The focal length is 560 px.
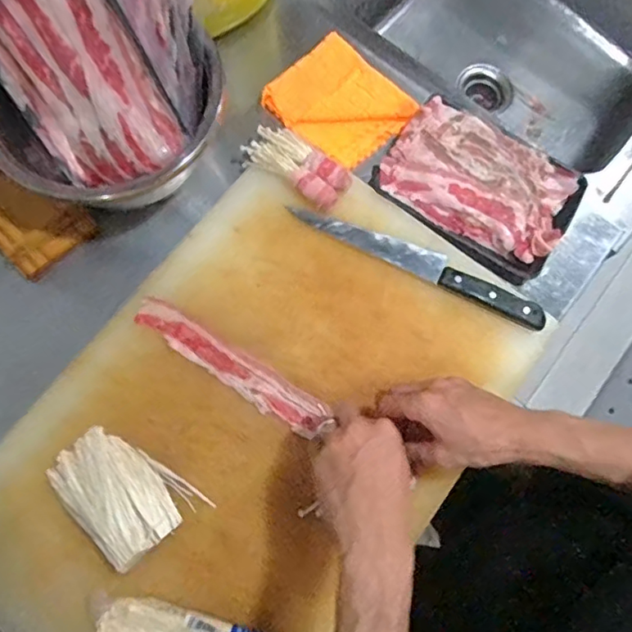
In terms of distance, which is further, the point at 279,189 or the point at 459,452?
the point at 279,189

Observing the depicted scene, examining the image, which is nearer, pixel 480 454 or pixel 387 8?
pixel 480 454

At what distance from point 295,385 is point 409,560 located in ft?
0.772

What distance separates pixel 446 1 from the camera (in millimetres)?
1145

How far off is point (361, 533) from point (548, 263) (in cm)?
41.2

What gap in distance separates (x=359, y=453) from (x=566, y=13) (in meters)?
1.089

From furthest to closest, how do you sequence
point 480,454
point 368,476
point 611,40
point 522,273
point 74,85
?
point 611,40, point 522,273, point 74,85, point 480,454, point 368,476

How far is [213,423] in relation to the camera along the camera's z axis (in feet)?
1.903

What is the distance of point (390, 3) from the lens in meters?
1.124

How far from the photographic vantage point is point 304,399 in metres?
0.587

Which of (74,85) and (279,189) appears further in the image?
(279,189)

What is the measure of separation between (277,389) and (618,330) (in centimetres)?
116.4

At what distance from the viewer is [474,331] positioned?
61.5cm

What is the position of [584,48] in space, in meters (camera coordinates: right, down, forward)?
(0.534, -0.532, 1.109)

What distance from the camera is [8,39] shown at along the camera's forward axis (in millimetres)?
546

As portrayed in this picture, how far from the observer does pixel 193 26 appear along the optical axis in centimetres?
57.9

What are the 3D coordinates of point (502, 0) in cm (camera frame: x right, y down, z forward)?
(38.1, -64.5, 114.0)

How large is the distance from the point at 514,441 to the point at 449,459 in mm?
62

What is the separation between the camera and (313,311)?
616 millimetres

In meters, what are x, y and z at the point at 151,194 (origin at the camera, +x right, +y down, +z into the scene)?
(-0.188, -0.139, 0.637)

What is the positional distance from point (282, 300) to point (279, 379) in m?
0.088

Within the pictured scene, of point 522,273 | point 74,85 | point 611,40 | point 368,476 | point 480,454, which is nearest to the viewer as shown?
point 368,476

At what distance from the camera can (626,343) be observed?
1.425 meters
